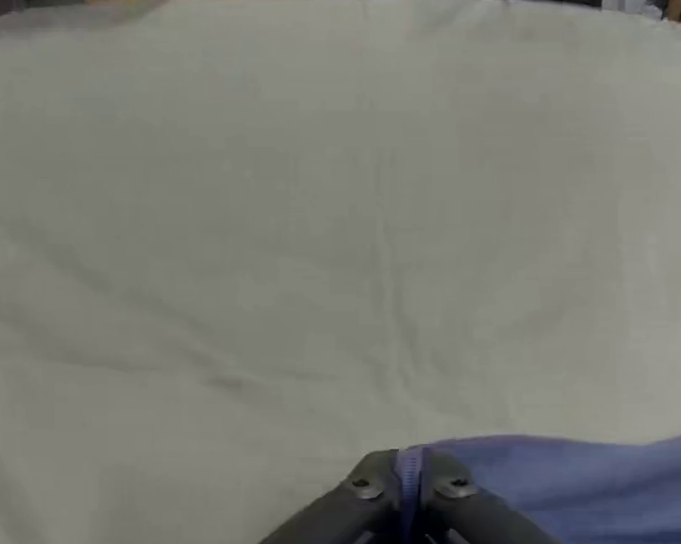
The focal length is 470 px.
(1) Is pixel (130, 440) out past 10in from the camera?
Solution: no
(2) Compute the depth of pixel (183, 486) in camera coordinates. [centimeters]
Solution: around 18.5cm
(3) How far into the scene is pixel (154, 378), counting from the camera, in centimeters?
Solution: around 21.9cm
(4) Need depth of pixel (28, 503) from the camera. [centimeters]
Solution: around 17.2cm
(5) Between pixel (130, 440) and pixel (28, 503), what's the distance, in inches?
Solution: around 2.4in
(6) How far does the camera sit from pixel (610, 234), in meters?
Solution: around 0.289m
